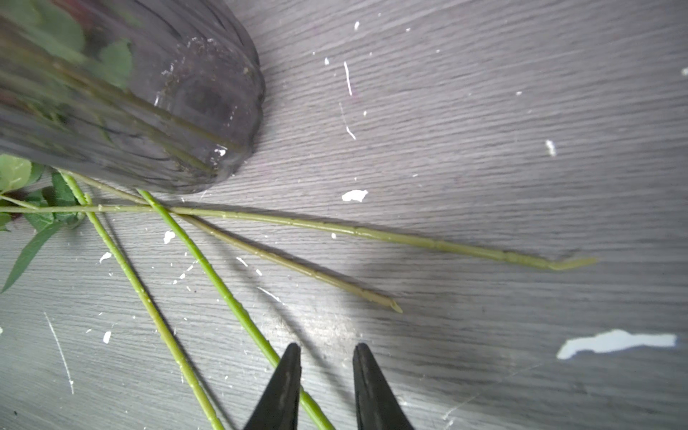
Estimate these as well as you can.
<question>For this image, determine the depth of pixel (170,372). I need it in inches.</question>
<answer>6.6 inches</answer>
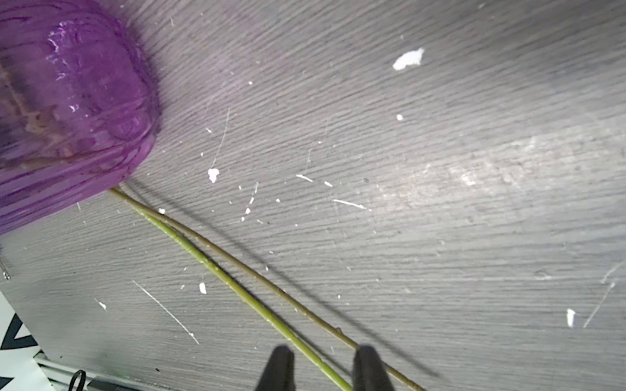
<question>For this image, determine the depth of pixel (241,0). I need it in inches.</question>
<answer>6.5 inches</answer>
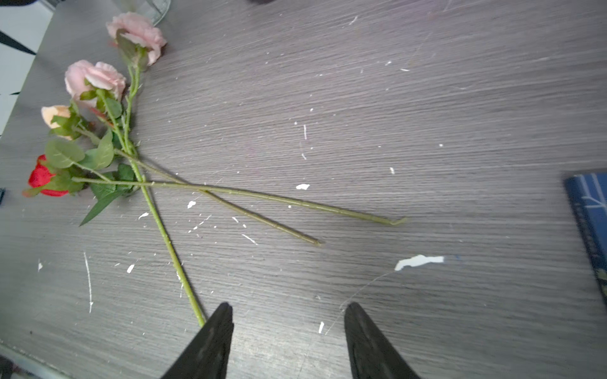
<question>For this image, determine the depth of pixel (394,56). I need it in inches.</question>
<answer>8.4 inches</answer>
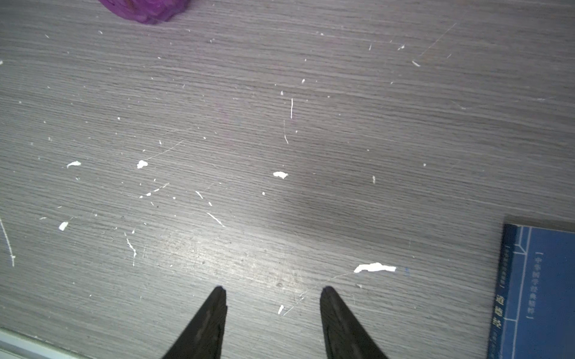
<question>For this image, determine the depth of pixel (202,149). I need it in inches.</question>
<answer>7.5 inches</answer>
